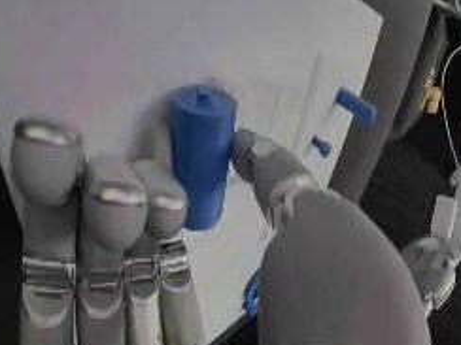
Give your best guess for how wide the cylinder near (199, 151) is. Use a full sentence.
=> Width-wise, the cylinder near (199, 151) comes in at 2.8 cm.
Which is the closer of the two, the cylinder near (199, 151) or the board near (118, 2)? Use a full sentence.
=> Out of the cylinder near (199, 151) and the board near (118, 2), closest to the camera is the board.
